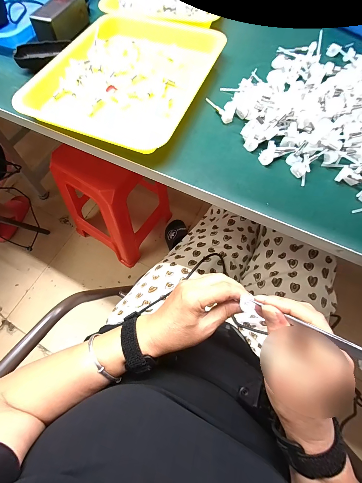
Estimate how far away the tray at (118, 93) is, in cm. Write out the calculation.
Endpoints: (12, 105), (225, 36)
Real span ≈ 39.1 cm
Span in the image = sqrt((225 - 12)^2 + (105 - 36)^2) = 224 px
Focal length ≈ 220 px
Distance from the camera = focal length * real span / span in the image = 220 * 39.1 / 224 = 38.4 cm
